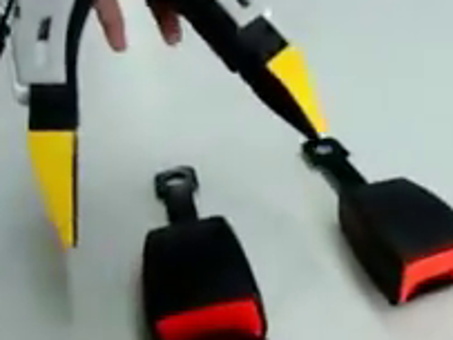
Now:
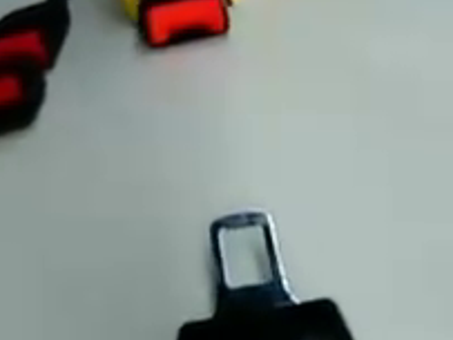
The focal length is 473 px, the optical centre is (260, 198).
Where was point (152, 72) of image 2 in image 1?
[416, 336]
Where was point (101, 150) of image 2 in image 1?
out of view
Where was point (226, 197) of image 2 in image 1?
out of view
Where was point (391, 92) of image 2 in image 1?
out of view
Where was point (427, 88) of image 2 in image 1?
out of view
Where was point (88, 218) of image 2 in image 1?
out of view
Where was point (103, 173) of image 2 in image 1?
out of view
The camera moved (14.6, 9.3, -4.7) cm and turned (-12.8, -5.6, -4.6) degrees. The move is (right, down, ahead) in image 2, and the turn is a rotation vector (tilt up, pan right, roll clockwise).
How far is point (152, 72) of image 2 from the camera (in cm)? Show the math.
In image 1: (416, 336)
Lens distortion: too large to triangulate
Depth ≈ 25.0 cm
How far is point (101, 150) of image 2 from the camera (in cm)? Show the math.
In image 1: out of view, so can't triangulate
Depth ≈ 21.1 cm
